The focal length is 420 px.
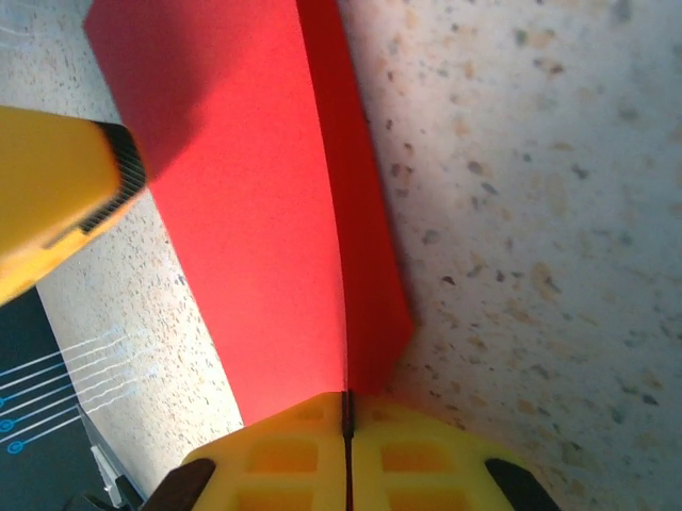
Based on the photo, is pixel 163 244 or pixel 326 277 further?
pixel 163 244

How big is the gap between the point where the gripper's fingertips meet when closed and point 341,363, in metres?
0.012

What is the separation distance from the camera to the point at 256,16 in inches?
3.37

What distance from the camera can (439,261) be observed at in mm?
74

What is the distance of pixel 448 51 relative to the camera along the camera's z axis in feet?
0.202

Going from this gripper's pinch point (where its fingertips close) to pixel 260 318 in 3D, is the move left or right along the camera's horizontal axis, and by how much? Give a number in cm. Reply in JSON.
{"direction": "left", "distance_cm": 2.6}

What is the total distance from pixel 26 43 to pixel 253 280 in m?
0.222

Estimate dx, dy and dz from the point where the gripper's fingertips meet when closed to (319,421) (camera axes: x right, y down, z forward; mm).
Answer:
(-6, -5, -17)

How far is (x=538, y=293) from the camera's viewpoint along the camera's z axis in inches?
2.47

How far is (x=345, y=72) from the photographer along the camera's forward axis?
0.074m

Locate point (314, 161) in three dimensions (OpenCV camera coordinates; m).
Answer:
(-0.006, -0.020, 0.086)

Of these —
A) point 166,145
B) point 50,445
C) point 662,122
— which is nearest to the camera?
point 662,122

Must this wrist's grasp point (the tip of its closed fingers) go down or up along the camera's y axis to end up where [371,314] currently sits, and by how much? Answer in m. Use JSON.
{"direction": "up", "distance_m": 0.024}

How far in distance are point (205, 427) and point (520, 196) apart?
0.193m

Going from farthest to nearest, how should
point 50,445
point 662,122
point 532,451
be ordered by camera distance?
point 50,445 → point 532,451 → point 662,122

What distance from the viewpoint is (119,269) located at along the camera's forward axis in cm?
22.9

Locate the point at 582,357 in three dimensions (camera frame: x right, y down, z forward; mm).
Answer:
(35, 14, 61)

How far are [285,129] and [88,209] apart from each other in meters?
0.042

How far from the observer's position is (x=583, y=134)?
0.172ft

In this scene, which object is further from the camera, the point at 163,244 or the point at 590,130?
the point at 163,244

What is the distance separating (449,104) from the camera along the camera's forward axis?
64 millimetres

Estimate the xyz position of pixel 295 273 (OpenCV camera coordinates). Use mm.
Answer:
(-11, 3, 103)

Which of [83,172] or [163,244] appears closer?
[83,172]

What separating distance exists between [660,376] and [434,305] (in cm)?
3.5

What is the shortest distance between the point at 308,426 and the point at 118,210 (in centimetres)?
6.9

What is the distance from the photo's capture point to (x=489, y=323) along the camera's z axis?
7.0 cm
